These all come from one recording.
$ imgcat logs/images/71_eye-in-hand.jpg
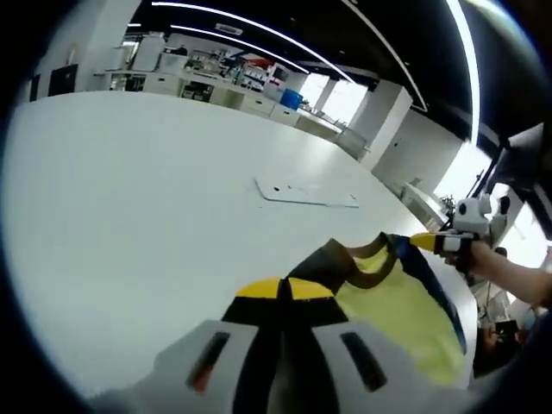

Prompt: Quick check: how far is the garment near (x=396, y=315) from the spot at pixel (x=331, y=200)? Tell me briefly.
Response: 0.26 meters

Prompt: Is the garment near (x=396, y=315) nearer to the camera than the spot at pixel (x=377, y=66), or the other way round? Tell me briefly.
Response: Closer: the garment near (x=396, y=315)

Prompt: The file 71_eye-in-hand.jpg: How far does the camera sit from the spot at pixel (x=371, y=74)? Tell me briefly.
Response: Close to 3.42 meters.

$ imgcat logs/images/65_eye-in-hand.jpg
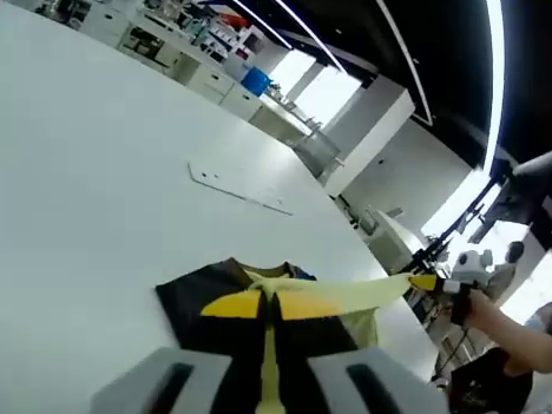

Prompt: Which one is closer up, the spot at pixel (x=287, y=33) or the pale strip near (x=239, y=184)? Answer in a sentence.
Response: The nearer one is the pale strip near (x=239, y=184).

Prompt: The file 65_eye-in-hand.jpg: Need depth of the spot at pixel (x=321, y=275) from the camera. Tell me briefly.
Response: Approximately 0.49 meters.

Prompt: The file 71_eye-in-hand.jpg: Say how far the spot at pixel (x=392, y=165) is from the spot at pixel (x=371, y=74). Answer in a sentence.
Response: My estimate is 2.53 meters.

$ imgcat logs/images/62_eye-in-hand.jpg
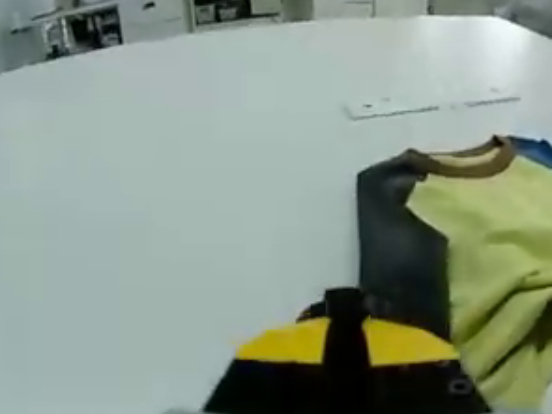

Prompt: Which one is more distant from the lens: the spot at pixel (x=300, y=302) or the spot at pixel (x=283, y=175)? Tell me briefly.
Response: the spot at pixel (x=283, y=175)

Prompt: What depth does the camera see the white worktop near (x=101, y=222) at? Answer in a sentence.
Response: I'd estimate 0.36 meters.

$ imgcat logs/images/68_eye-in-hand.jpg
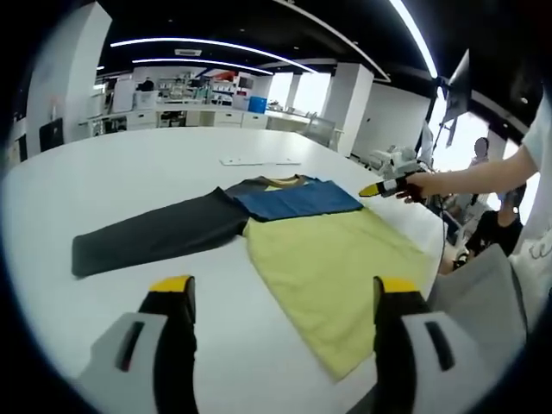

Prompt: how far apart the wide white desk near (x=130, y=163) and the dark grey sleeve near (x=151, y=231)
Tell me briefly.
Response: roughly 0.35 meters

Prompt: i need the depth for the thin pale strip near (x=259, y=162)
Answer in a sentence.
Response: That's 0.58 meters.

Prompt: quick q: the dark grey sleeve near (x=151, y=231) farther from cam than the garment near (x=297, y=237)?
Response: No

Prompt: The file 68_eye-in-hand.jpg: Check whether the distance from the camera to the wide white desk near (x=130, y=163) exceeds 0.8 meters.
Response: No

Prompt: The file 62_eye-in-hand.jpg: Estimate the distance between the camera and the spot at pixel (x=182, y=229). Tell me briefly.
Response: Estimated at 0.35 meters.

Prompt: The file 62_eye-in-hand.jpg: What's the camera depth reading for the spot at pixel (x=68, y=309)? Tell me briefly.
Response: Close to 0.28 meters.

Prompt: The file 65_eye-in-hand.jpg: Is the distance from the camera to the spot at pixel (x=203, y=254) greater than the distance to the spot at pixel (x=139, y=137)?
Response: No

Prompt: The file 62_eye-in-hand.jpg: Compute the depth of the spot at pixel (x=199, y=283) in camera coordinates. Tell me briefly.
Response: Roughly 0.30 meters from the viewpoint.

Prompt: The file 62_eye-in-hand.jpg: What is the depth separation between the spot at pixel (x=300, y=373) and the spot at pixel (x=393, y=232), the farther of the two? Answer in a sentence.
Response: The spot at pixel (x=393, y=232) is farther by 0.22 meters.

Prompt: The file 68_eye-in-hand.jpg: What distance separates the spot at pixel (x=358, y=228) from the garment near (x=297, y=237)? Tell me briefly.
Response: Roughly 0.16 meters in a straight line.

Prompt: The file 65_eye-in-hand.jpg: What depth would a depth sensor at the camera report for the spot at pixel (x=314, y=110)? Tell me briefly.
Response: Depth: 5.68 meters.

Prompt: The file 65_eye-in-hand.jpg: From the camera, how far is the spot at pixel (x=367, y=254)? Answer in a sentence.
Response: The spot at pixel (x=367, y=254) sits about 0.85 meters away.

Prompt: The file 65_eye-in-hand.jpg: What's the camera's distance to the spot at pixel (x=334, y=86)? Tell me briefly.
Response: 5.54 meters, roughly.

